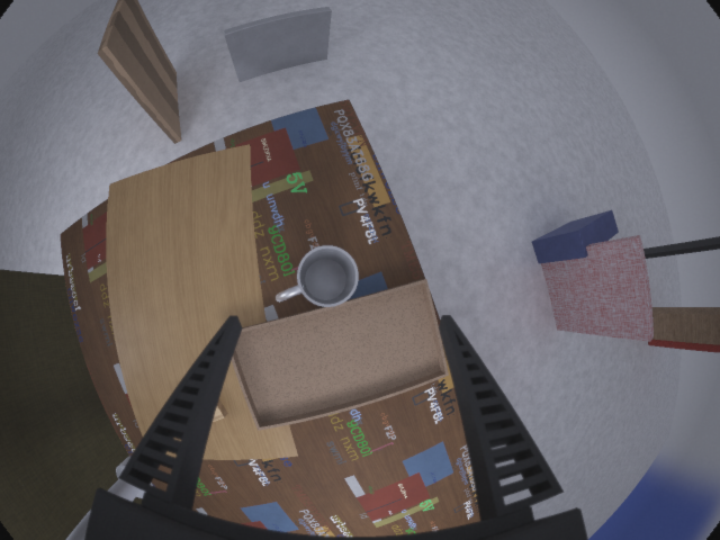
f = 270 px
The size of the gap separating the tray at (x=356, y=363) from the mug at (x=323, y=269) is 0.5 cm.
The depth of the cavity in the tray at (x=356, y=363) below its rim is 1.9 cm.
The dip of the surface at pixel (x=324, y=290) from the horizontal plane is 0 deg.
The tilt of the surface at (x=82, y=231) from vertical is 90 deg.
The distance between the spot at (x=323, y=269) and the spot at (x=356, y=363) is 15.2 cm.
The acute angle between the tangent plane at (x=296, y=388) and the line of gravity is 90 deg.
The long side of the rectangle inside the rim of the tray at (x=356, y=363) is 30.4 cm.
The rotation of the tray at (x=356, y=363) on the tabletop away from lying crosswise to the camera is 15 deg.
